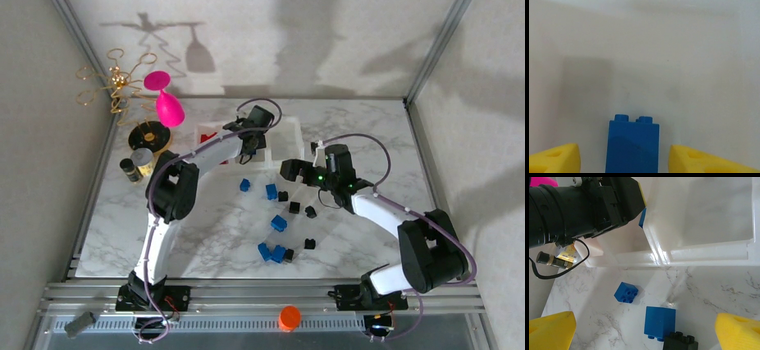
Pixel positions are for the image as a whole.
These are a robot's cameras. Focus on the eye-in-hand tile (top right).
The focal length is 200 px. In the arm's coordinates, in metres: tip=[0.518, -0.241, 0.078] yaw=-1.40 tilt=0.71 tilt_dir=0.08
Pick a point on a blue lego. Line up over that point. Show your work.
Blue lego: at (632, 151)
Going straight down, the gripper lands at: (621, 149)
Offset right in the image ≈ 0.006 m
Offset up in the image ≈ 0.000 m
Image right, in the arm's axes = (cos(yaw), sin(yaw)) = (cos(-1.40), sin(-1.40)) = (0.170, -0.985)
Image up, in the arm's axes = (-sin(yaw), cos(yaw)) = (0.985, 0.170)
Move = offset right × image right + offset up × image up = 0.006 × (0.170, -0.985) + 0.000 × (0.985, 0.170) = (0.001, -0.006) m
Target = tip + move = (0.518, -0.241) + (0.001, -0.006) = (0.519, -0.247) m
Length of the move = √(0.001² + (-0.006)²) = 0.006 m
Lined up to begin with (within 0.02 m)? 0.006 < 0.02, so yes
